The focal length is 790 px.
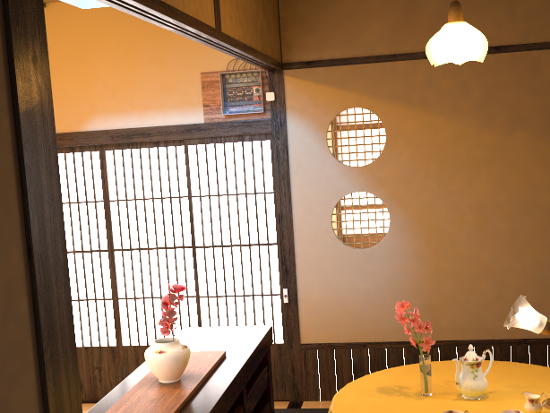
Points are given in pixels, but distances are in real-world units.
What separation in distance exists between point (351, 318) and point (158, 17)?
130 inches

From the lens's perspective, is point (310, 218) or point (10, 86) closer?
point (10, 86)

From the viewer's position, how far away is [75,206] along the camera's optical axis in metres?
8.33

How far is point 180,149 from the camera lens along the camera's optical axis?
7947mm

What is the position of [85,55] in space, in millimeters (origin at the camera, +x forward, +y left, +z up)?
(5934, 1402, 1120)

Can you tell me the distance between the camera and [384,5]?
18.2ft

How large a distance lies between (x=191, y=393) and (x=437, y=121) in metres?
3.13

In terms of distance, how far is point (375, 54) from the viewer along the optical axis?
18.3ft

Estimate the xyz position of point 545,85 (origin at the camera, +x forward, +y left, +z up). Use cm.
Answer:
(540, -185, 82)

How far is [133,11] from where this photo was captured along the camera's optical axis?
2859mm

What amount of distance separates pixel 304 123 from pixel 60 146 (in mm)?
1859

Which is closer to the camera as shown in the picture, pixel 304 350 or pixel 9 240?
pixel 9 240

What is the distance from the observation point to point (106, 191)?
606cm

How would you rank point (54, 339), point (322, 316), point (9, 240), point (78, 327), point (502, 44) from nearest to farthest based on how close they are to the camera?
1. point (9, 240)
2. point (54, 339)
3. point (502, 44)
4. point (322, 316)
5. point (78, 327)

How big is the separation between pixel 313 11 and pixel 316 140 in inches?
35.5

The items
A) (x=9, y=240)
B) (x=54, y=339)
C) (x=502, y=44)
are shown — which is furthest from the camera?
(x=502, y=44)

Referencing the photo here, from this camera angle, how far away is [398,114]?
18.3 ft

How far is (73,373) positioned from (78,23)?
14.3ft

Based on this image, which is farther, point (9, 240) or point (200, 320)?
point (200, 320)

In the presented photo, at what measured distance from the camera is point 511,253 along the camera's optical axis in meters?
5.55

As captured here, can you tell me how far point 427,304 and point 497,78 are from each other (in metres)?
1.65

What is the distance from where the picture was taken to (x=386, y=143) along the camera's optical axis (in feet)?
18.4

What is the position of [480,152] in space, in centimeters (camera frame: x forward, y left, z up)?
(552, -143, 37)
